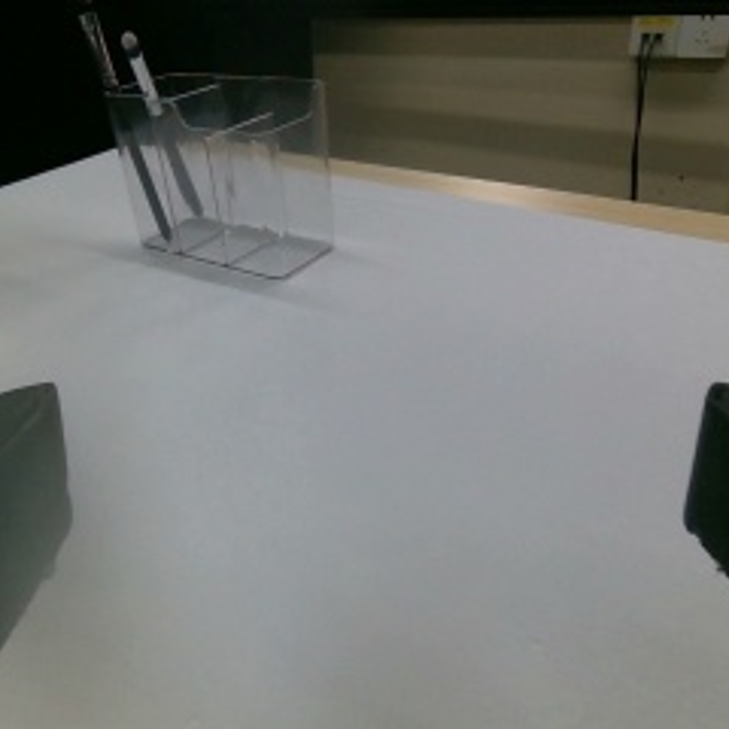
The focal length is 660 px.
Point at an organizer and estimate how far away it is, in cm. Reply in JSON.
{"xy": [223, 144], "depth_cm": 35.6}
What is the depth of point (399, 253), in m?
0.40
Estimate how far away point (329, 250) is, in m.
0.41
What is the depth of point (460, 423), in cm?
26.2
